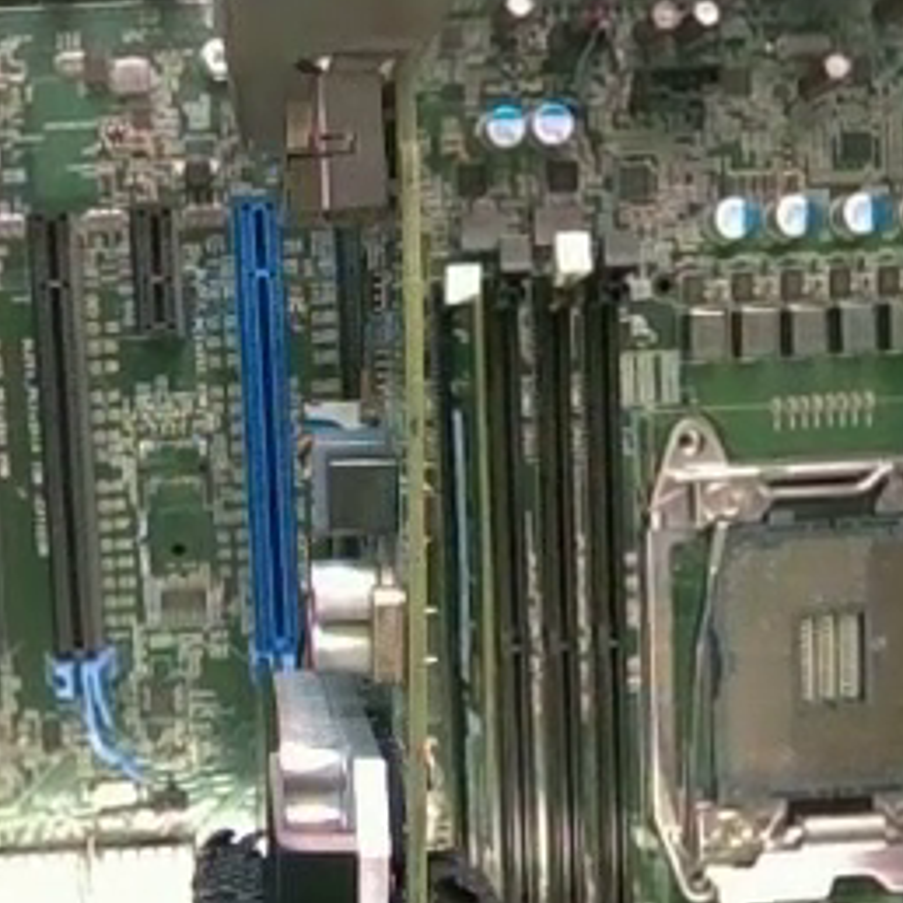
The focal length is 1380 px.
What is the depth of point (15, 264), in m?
0.281
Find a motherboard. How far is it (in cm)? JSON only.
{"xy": [824, 421], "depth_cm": 28.6}
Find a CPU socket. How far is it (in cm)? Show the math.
Location: (834, 715)
Endpoints: (823, 461), (840, 878)
Size in the image = sqrt((840 - 823)**2 + (878 - 461)**2) = 417 px
Real size ~ 8.6 cm
Depth = focal length * real size / size in the image = 1380 * 8.6 / 417 = 28.5 cm
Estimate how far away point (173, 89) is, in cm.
27.8
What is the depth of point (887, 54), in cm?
28.0
